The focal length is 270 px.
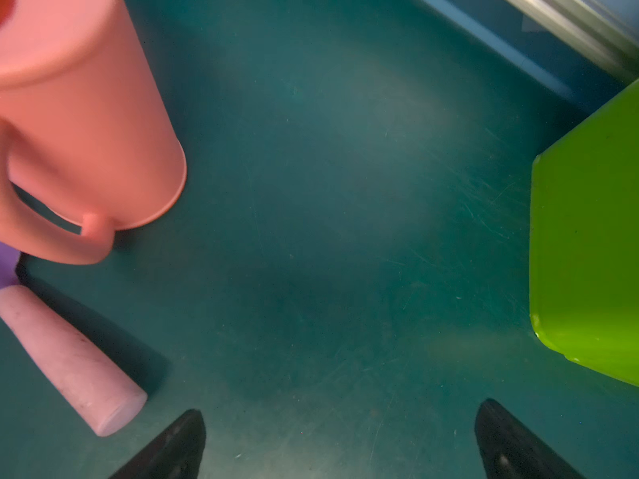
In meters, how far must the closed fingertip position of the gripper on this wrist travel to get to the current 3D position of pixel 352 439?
0.125

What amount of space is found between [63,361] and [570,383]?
1.310 ft

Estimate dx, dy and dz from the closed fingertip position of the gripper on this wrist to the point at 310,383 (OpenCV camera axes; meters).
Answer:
(-0.011, 0.041, 0.103)

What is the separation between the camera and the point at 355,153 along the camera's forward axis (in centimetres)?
26.7

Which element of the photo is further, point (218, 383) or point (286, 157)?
point (286, 157)

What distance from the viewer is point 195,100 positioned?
24.8 centimetres

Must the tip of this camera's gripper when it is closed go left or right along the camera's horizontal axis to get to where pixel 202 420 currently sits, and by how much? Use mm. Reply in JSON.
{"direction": "left", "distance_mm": 46}

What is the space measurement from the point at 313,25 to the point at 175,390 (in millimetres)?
344

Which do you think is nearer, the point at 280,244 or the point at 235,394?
the point at 235,394

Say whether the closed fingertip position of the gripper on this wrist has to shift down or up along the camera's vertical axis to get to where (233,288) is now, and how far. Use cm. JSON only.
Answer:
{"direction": "up", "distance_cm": 2.4}

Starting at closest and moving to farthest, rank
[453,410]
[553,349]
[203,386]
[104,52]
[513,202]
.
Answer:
[104,52] < [203,386] < [453,410] < [553,349] < [513,202]

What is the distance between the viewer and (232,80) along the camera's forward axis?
26.3 centimetres

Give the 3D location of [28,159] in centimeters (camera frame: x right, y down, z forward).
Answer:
(-12.1, -3.1, 12.4)

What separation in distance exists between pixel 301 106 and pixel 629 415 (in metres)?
0.439

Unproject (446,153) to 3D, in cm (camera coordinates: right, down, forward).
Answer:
(14.0, -8.6, 29.4)

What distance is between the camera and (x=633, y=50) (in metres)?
0.281

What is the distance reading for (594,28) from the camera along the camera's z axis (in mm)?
281

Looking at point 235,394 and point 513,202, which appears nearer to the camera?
point 235,394

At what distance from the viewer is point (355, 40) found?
317 mm

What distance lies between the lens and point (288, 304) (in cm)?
20.7

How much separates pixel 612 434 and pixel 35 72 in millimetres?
466

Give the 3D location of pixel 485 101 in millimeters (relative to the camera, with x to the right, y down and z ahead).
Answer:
(207, -159, 337)

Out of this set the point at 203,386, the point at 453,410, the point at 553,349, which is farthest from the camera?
the point at 553,349

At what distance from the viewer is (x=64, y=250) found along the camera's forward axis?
0.138 metres

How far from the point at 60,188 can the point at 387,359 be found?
8.88 inches

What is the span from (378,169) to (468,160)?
115 millimetres

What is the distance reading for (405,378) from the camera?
0.206 meters
